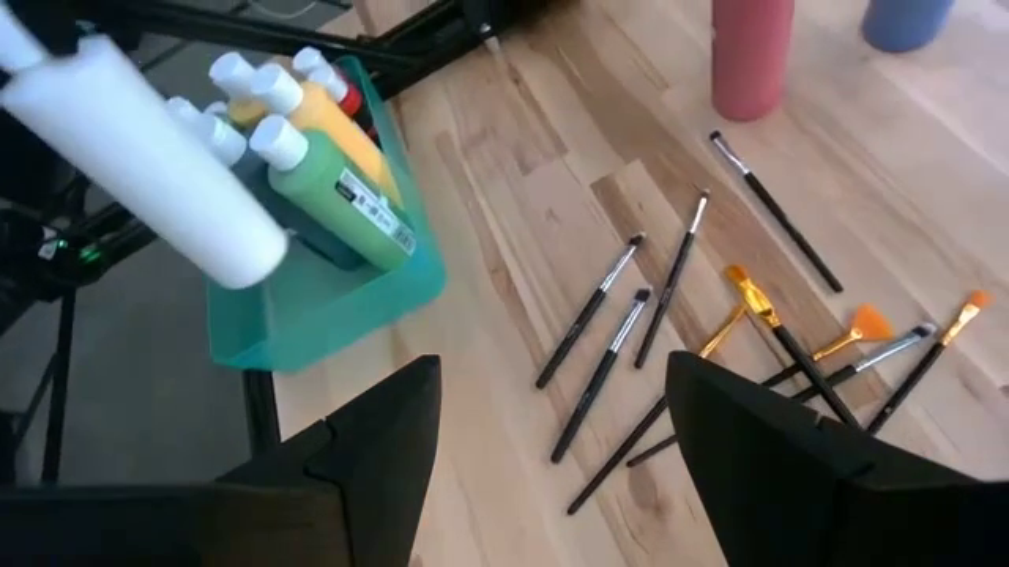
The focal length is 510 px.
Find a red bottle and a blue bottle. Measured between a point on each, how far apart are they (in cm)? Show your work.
Red bottle: at (751, 22), depth: about 31.2 cm
Blue bottle: at (902, 24), depth: about 35.1 cm
Gap across the image: about 12.5 cm
Depth gap = 35.1 - 31.2 = 3.9 cm
Straight-line distance = sqrt(gap across the image^2 + depth gap^2) = sqrt(12.5^2 + 3.9^2) = 13.1 cm
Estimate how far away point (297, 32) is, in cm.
45.6
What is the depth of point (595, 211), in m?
0.403
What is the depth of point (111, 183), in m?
0.243
